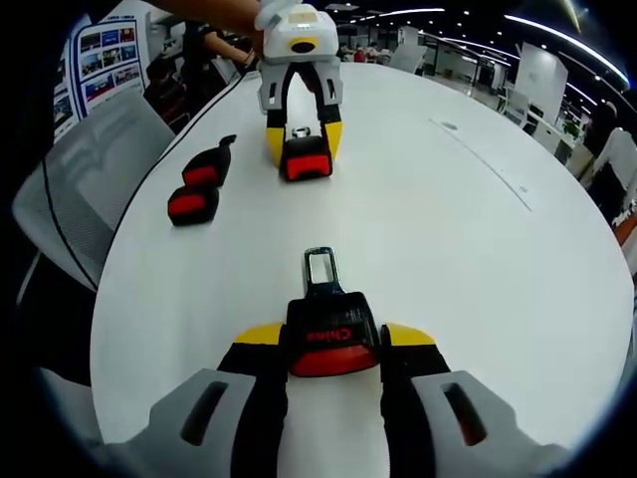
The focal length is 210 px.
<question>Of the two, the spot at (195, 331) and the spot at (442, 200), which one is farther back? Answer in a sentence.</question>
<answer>Comparing the spot at (195, 331) with the spot at (442, 200), the object at greater depth is the spot at (442, 200).</answer>
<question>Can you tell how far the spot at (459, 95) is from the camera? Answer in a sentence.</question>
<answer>The scene depth at the spot at (459, 95) is 67.2 centimetres.</answer>
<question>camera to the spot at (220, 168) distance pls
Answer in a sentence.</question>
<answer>The scene depth at the spot at (220, 168) is 22.1 centimetres.</answer>
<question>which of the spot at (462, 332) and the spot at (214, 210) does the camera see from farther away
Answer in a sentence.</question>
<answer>Measured from the camera, the farther of the spot at (462, 332) and the spot at (214, 210) is the spot at (214, 210).</answer>
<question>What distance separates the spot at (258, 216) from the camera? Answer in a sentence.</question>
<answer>The estimated depth of the spot at (258, 216) from the camera is 20.3 centimetres.</answer>
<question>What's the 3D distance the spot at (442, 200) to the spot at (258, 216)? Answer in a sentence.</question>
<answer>The spot at (442, 200) and the spot at (258, 216) are 20.5 centimetres apart.</answer>
